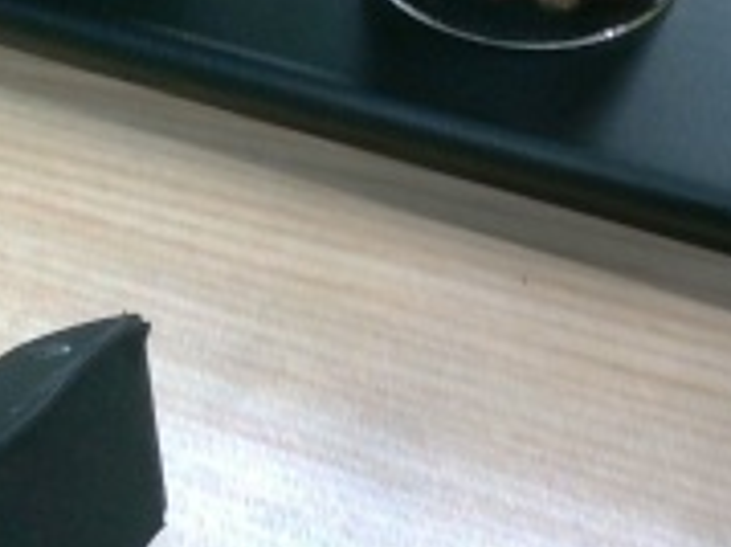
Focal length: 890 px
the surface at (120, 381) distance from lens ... 8 centimetres.
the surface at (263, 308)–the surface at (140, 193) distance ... 3 centimetres.
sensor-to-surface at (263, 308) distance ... 14 centimetres.
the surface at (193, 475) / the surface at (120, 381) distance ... 4 centimetres.
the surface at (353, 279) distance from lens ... 14 centimetres.
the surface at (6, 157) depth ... 16 centimetres.
